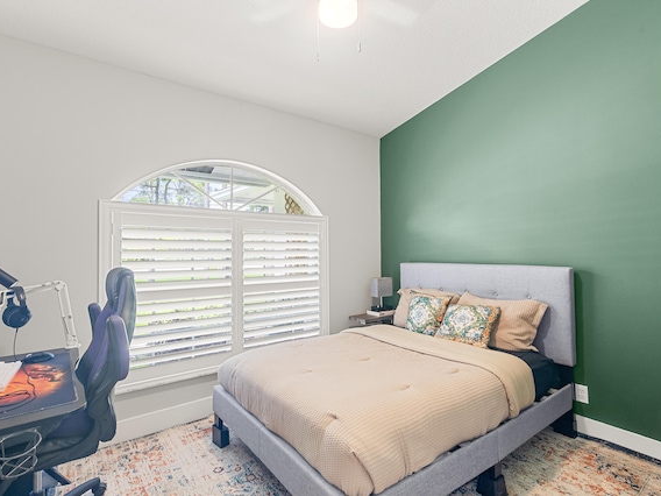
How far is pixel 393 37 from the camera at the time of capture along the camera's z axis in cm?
297

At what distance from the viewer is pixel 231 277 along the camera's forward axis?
3.37m

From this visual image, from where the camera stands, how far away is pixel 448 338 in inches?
121

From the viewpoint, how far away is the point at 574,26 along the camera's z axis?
9.85 feet

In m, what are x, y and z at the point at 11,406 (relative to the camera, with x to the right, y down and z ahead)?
(-1.29, 0.64, 1.54)

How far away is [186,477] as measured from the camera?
2381 millimetres

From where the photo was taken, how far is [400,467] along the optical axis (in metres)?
1.76

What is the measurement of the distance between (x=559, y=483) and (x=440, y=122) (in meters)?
3.13

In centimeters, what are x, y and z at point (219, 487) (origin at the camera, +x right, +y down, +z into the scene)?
(-66, 142, 230)

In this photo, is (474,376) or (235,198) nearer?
(474,376)

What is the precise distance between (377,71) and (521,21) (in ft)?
3.70

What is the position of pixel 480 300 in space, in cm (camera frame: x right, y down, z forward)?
(124, 44, 327)

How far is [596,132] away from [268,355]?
2.85m

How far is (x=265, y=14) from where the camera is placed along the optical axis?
259cm

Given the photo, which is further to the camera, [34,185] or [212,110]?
[212,110]

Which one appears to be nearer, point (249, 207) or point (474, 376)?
point (474, 376)

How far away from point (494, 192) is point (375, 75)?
147 cm

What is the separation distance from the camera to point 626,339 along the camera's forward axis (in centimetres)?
274

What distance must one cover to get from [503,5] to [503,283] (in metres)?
2.09

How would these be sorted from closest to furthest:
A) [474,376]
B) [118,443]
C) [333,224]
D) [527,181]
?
[474,376] < [118,443] < [527,181] < [333,224]

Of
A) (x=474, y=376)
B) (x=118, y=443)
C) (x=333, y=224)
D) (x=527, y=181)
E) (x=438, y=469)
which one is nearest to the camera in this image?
(x=438, y=469)

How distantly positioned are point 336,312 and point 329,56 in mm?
2451

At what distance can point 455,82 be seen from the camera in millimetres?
3704
